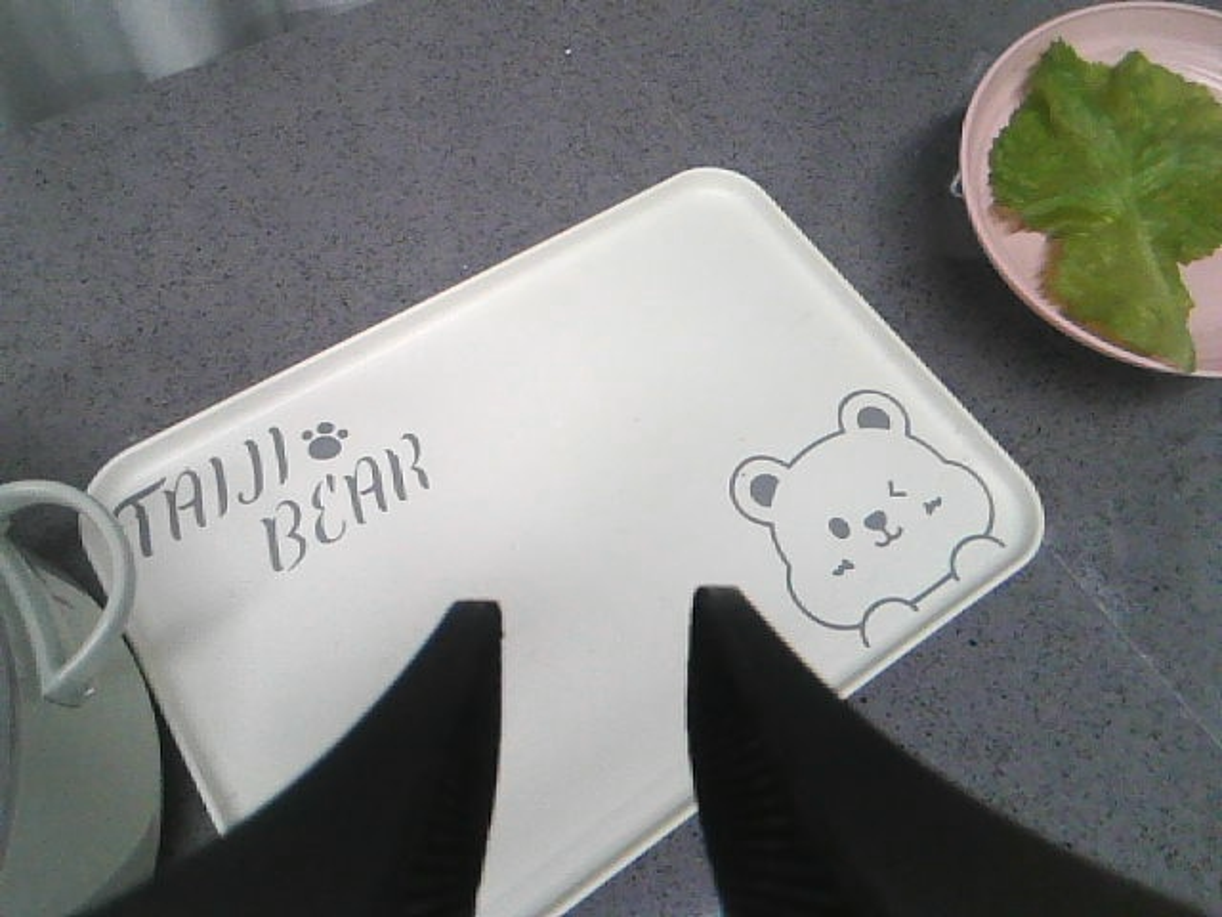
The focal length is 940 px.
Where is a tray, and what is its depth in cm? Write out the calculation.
Pixel: (659, 405)
Edges: (187, 759), (939, 383)
Apparent span = sqrt((939 - 187)**2 + (759 - 383)**2) = 841 px
Real span ~ 37.0 cm
Depth = focal length * real span / apparent span = 940 * 37.0 / 841 = 41.4 cm
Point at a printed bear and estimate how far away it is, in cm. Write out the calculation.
Pixel: (871, 516)
Edges: (818, 439), (926, 595)
Apparent span = sqrt((926 - 818)**2 + (595 - 439)**2) = 190 px
Real span ~ 8.5 cm
Depth = focal length * real span / apparent span = 940 * 8.5 / 190 = 42.1 cm
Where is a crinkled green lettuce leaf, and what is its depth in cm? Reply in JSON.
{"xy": [1104, 161], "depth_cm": 45.8}
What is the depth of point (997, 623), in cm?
42.1
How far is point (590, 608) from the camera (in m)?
0.408
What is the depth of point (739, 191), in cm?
51.4
